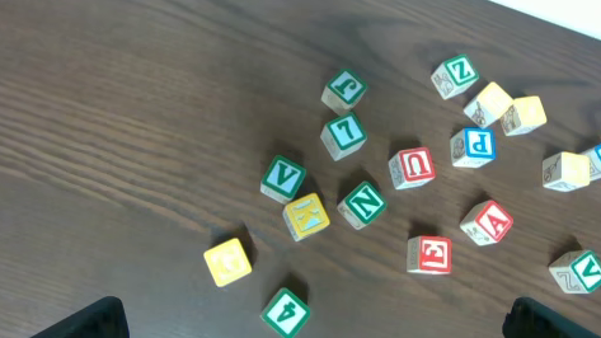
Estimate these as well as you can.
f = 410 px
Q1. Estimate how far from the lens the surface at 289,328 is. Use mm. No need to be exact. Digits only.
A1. 324

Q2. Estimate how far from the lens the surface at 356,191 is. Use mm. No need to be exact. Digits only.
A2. 361

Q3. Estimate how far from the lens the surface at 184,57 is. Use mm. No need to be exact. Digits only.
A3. 411

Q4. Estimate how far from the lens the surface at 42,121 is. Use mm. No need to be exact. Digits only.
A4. 376

